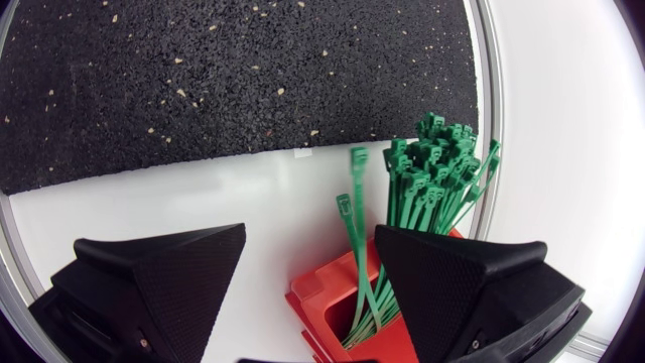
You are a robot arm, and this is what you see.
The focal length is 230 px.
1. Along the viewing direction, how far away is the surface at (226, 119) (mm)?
131 millimeters
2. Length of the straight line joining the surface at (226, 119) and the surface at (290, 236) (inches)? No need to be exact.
4 inches
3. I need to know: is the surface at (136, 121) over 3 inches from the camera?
yes
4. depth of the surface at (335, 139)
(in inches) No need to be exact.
7 inches
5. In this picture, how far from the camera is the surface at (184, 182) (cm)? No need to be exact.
13 centimeters
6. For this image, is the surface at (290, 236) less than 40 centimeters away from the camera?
yes
